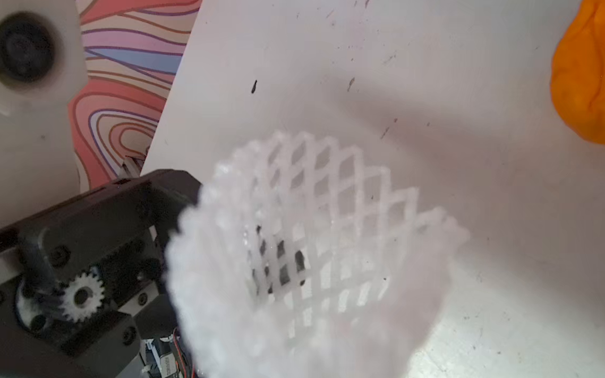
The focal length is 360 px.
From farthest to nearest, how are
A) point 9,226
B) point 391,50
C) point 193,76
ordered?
point 193,76 > point 391,50 > point 9,226

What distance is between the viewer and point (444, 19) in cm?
25.3

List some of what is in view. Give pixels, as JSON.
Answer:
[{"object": "empty white foam net", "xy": [307, 283]}]

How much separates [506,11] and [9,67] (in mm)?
251

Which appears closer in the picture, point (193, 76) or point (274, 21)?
point (274, 21)

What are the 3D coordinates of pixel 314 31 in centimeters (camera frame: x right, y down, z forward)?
(1.1, -13.6, 34.4)

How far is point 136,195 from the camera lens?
0.528 ft

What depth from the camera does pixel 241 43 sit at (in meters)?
0.428

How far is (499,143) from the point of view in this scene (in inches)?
8.31

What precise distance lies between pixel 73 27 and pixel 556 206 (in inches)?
8.90

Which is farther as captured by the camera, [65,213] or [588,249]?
[588,249]

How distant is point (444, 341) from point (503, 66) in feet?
0.519

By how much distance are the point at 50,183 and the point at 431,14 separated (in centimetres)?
25.2

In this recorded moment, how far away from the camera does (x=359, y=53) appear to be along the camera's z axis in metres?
0.300

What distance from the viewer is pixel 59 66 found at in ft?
0.401

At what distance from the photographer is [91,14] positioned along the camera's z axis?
51.1cm

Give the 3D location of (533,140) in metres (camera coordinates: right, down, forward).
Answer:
(0.128, -0.024, 0.200)

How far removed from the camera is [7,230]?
5.00 inches
